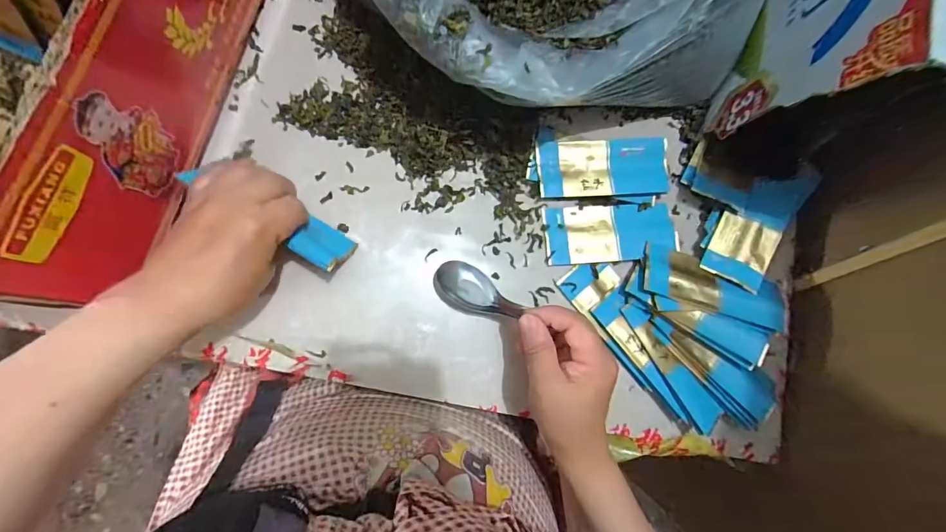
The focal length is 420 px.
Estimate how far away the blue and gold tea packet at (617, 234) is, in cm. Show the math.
Edges: (546, 237), (674, 229)
True size ≈ 12.1 cm
Size in pixels = sqrt((674 - 546)^2 + (237 - 229)^2) = 128 px
Distance = focal length * true size / size in pixels = 420 * 12.1 / 128 = 39.7 cm
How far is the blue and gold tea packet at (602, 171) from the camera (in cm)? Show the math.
Edges: (538, 171), (667, 166)
True size ≈ 12.2 cm
Size in pixels = sqrt((667 - 538)^2 + (171 - 166)^2) = 129 px
Distance = focal length * true size / size in pixels = 420 * 12.2 / 129 = 39.7 cm
